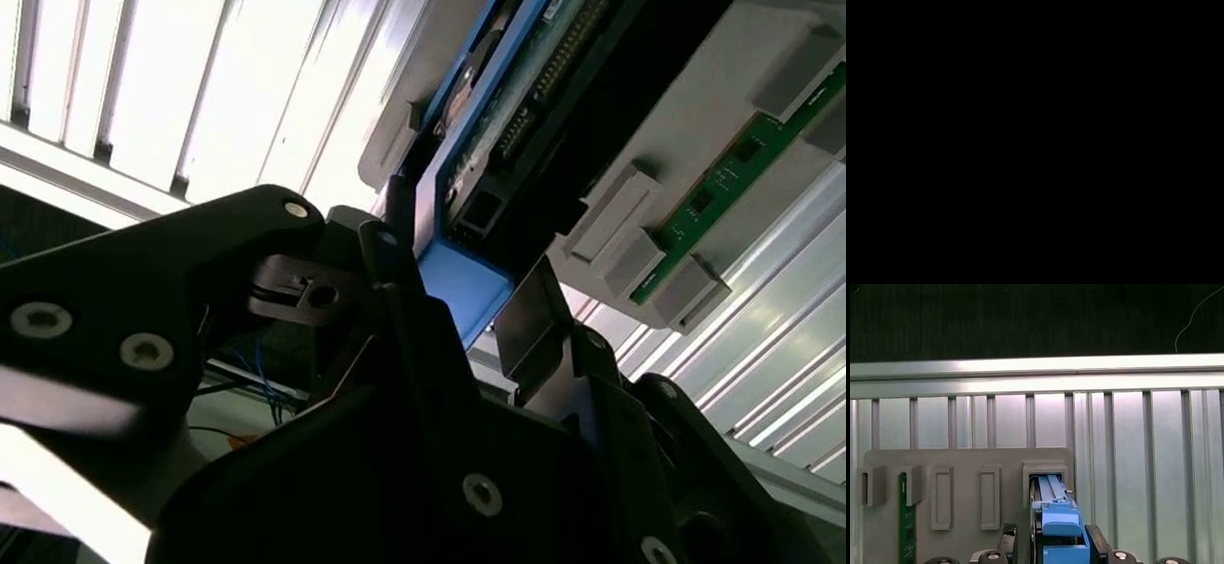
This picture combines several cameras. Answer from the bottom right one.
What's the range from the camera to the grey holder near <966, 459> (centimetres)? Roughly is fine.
27 cm.
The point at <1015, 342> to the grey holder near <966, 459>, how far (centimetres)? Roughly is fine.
I get 88 cm.
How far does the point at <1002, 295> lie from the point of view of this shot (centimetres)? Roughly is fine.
It's about 108 cm away.
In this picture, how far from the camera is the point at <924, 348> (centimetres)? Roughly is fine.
107 cm from the camera.
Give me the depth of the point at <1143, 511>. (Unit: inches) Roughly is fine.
I'd say 11 in.
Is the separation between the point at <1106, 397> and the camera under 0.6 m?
yes
